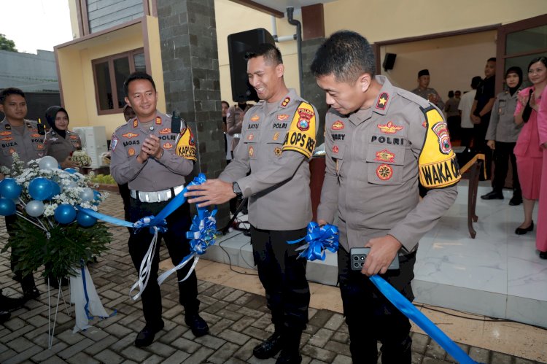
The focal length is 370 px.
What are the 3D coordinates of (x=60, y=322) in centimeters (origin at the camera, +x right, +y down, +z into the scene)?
(-192, 126, 331)

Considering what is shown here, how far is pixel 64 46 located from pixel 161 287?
10.4 m

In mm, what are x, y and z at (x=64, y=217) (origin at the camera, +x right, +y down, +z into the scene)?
(-1531, 256, 2686)

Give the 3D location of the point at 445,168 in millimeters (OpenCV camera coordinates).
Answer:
(694, -53, 1475)

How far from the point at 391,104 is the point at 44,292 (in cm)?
407

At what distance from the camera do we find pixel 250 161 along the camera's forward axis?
247cm

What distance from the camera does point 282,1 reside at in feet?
23.7

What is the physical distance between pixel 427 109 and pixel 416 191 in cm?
40

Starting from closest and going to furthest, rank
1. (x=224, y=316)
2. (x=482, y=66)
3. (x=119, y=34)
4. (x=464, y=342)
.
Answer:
(x=464, y=342) → (x=224, y=316) → (x=119, y=34) → (x=482, y=66)

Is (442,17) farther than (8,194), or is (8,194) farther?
(442,17)

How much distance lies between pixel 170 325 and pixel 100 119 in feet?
34.7

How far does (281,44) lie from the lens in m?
8.30

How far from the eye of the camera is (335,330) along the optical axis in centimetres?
290

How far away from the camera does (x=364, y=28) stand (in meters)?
7.44

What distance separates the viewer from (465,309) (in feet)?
9.97

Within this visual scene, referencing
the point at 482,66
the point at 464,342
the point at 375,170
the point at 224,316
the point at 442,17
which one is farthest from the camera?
the point at 482,66

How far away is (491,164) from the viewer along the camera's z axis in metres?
6.25

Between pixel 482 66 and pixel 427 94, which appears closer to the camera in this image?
pixel 427 94

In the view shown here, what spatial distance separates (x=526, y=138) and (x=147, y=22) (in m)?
8.55

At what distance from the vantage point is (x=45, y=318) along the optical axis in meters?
3.40

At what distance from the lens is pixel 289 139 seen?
217cm

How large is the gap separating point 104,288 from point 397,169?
141 inches

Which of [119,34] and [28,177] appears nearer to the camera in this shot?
[28,177]
